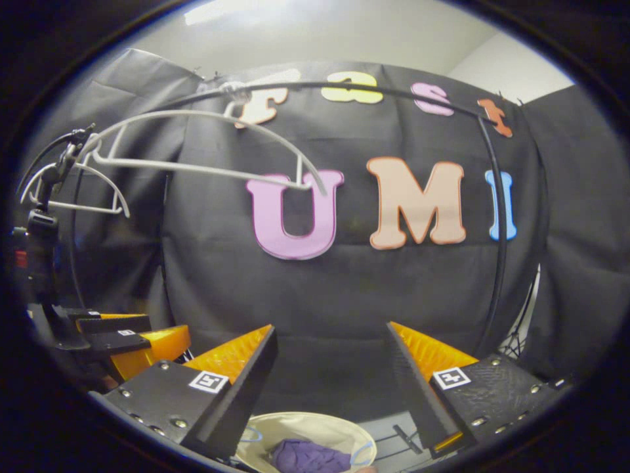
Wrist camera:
<question>Where in the image do you see a rail, and how far from the camera (in cm)?</question>
<answer><367, 86>, 24.9cm</answer>
<question>Please verify whether the lens is less than 30cm from point <479, 207>. Return a boolean.</question>
<answer>False</answer>
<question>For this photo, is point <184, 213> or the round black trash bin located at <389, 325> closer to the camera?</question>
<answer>Not found</answer>
